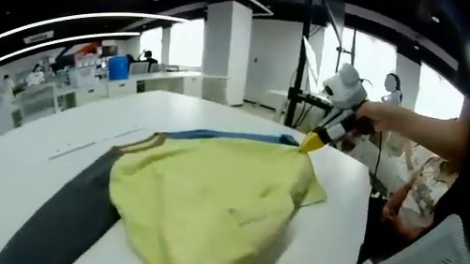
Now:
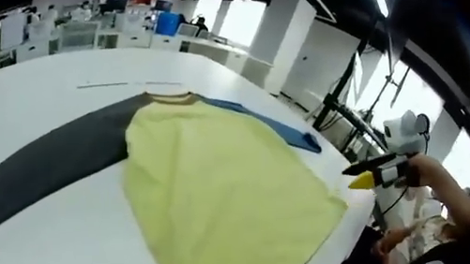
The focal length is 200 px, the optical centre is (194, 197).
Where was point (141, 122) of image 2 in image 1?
[119, 178]
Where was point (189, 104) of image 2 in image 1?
[159, 145]
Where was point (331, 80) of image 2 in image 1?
[289, 73]
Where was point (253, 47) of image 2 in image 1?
[205, 65]
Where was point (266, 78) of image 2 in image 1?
[226, 91]
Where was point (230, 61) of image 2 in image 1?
[187, 87]
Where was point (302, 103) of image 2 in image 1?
[267, 103]
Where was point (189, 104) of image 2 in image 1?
[160, 144]
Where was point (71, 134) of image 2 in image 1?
[56, 208]
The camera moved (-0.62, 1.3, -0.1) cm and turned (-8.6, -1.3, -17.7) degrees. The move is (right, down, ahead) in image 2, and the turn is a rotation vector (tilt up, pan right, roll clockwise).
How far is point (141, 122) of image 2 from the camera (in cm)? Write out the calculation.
Match in image 1: (119, 178)
Lens distortion: too large to triangulate
Depth ≈ 30.6 cm
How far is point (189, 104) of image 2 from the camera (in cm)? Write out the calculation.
Match in image 1: (160, 144)
Lens distortion: too large to triangulate
Depth ≈ 40.0 cm
